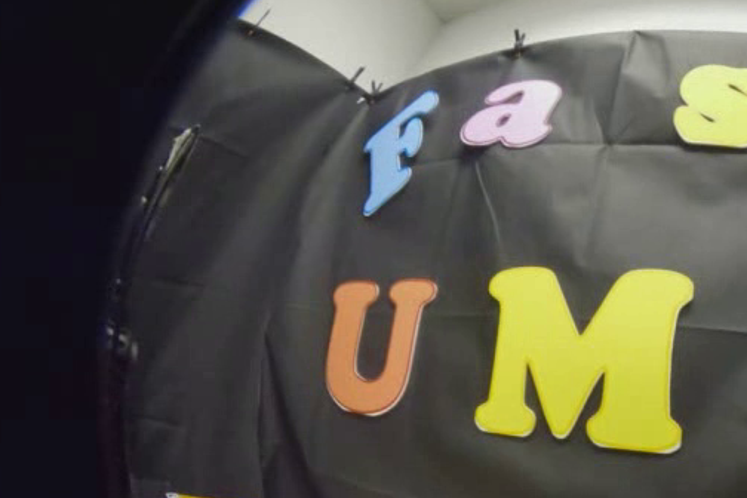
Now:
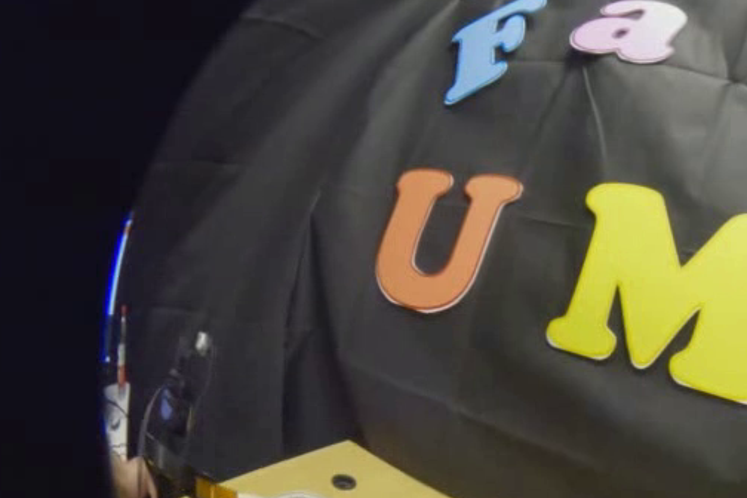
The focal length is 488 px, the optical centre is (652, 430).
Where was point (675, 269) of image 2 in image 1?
[575, 338]
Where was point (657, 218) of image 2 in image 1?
[552, 294]
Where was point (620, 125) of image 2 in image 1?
[510, 211]
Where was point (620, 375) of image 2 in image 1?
[545, 448]
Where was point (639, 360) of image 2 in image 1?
[559, 431]
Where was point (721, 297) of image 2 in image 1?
[621, 356]
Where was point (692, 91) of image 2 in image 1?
[571, 163]
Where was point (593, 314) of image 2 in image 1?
[511, 395]
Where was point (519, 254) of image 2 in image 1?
[440, 350]
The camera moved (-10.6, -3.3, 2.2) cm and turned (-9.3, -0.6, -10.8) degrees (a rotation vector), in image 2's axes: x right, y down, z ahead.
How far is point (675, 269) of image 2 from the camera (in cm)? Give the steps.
Match in image 1: (575, 338)
Lens distortion: too large to triangulate
Depth ≈ 73.6 cm
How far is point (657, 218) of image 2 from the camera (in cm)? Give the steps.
Match in image 1: (552, 294)
Lens distortion: too large to triangulate
Depth ≈ 73.7 cm
